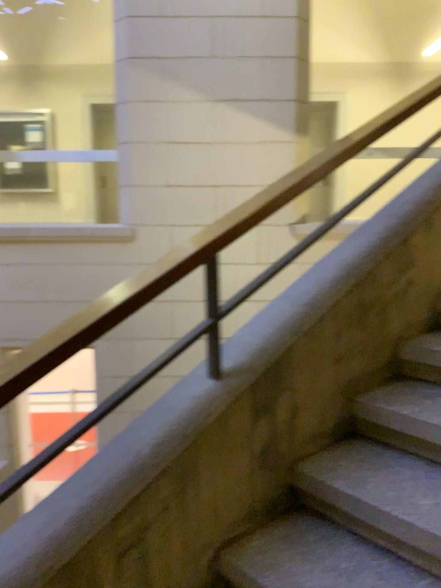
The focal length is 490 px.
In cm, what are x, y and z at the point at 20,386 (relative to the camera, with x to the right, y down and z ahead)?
(-44, 22, 110)

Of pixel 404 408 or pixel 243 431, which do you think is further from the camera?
pixel 404 408

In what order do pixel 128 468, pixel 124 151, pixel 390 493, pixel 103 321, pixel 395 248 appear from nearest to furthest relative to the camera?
pixel 103 321 < pixel 128 468 < pixel 390 493 < pixel 395 248 < pixel 124 151

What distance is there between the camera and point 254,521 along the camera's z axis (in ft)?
5.05

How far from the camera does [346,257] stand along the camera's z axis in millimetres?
1976

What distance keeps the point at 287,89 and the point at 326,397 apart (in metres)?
3.88

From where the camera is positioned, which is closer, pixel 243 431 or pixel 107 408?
pixel 107 408

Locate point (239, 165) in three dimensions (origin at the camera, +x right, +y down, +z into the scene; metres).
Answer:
(0.19, -1.22, 4.93)

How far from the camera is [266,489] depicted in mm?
1572

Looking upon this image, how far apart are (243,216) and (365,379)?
0.84 meters

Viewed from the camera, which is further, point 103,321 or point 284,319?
point 284,319

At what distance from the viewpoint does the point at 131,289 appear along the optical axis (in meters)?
1.27

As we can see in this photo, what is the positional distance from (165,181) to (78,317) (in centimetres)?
392

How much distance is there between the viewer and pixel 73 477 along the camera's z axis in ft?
4.47

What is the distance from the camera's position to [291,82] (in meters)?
4.80

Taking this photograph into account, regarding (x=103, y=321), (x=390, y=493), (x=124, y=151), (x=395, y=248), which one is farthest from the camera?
(x=124, y=151)

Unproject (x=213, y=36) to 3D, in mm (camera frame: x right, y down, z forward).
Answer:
(-57, -2428, 4773)

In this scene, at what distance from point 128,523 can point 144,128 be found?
427 centimetres

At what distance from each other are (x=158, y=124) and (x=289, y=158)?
53.1 inches

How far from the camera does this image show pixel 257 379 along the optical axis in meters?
1.52

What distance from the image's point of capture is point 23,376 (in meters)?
1.11

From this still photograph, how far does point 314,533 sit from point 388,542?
0.21 metres

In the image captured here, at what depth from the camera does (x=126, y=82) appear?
4.83m
